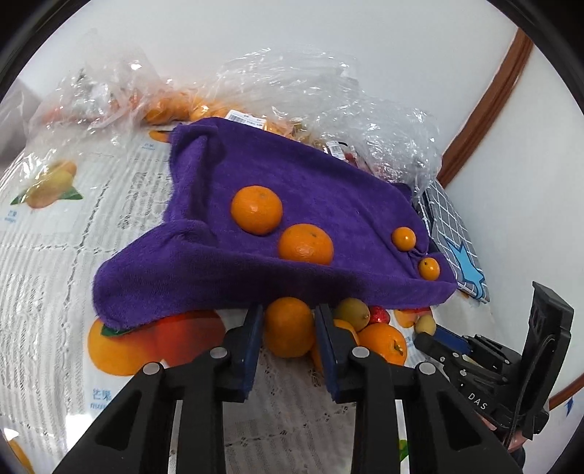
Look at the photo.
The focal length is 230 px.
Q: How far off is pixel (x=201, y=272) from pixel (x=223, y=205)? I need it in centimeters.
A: 9.1 cm
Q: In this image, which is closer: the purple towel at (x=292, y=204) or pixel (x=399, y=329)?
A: pixel (x=399, y=329)
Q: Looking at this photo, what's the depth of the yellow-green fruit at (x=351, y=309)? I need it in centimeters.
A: 14.8 cm
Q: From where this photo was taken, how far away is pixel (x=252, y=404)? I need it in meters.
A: 0.102 m
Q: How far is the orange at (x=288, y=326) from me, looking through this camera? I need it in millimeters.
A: 114 mm
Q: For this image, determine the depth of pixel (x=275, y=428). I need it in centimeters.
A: 9.7 cm
